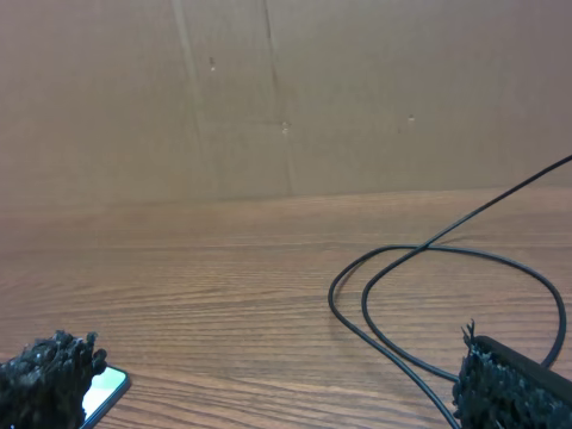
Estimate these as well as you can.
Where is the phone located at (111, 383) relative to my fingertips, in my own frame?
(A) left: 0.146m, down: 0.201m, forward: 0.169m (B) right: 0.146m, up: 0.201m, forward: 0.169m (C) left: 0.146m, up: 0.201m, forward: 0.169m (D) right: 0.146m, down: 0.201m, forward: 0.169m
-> (A)
